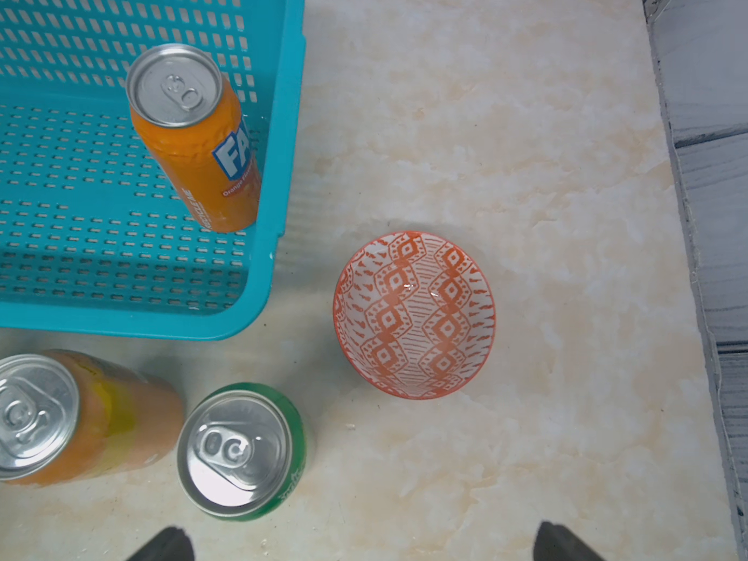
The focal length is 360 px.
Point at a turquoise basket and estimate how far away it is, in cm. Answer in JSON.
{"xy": [25, 223], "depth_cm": 30.2}
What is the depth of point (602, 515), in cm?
28.5
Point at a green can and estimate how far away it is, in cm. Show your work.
Location: (244, 450)
Edge pixels: (197, 406), (287, 496)
Apparent span = √((287 - 197)² + (496 - 406)²) = 127 px
Real span ≈ 6.0 cm
Depth = focal length × real span / apparent span = 360 × 6.0 / 127 = 17.0 cm
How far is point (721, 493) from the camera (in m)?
0.30
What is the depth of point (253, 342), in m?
0.30
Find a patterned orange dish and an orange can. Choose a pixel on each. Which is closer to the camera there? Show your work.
Patterned orange dish: at (413, 304), depth ≈ 30.0 cm
Orange can: at (187, 113), depth ≈ 20.8 cm
Compare the depths: 20.8 < 30.0
Closer to the camera: orange can
